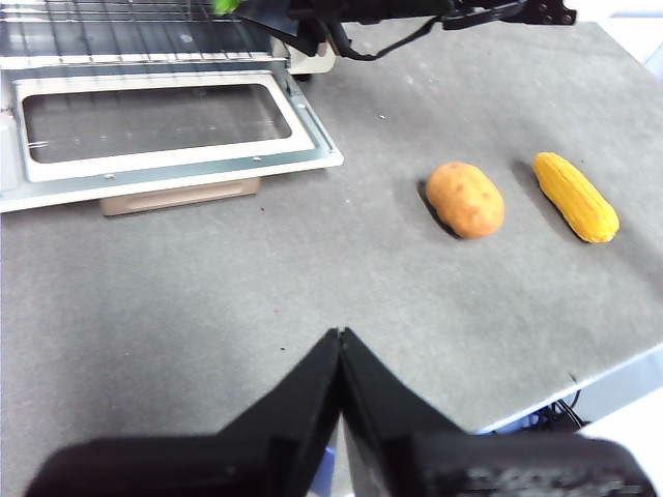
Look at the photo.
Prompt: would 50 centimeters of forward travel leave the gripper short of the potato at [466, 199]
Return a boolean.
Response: False

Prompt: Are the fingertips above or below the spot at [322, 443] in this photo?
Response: The fingertips appear above the spot at [322, 443] in the photo.

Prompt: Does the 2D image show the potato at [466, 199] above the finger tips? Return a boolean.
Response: True.

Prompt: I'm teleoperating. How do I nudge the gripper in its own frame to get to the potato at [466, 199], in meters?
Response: Move the gripper 0.125 meters to the right, 0.046 meters down and 0.347 meters forward.

